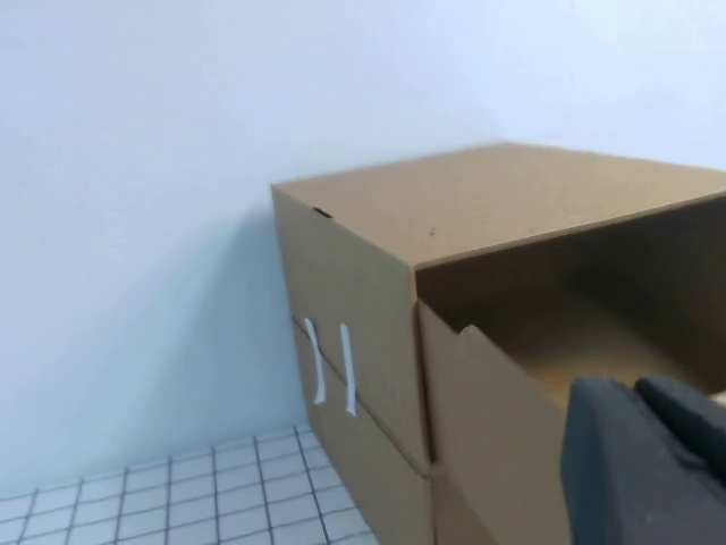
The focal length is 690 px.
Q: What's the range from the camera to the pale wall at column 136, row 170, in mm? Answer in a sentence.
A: The pale wall at column 136, row 170 has a depth from the camera of 637mm.
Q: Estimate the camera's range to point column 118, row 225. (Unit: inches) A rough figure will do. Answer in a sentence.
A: The distance from the camera to point column 118, row 225 is 26in.
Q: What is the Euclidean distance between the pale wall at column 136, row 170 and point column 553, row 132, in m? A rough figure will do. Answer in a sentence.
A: The segment joining the pale wall at column 136, row 170 and point column 553, row 132 has a length of 0.42m.
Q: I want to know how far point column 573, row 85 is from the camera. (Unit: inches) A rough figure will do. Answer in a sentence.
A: The distance from the camera to point column 573, row 85 is 28in.
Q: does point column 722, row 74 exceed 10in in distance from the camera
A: yes
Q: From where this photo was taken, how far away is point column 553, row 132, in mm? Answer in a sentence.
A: The camera sees point column 553, row 132 at a depth of 728mm.
